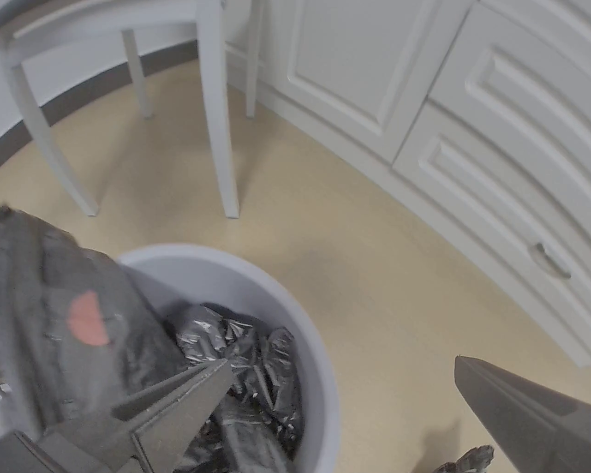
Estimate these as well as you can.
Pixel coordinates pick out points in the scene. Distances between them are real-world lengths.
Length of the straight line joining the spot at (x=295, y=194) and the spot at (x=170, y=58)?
882 mm
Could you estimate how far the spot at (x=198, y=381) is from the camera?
72 mm
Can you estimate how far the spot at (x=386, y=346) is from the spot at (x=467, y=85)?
466 mm
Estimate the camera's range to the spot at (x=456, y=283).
451 mm
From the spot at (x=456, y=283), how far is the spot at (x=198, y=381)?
548 mm
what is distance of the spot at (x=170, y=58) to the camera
822 mm
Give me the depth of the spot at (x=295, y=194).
541 mm
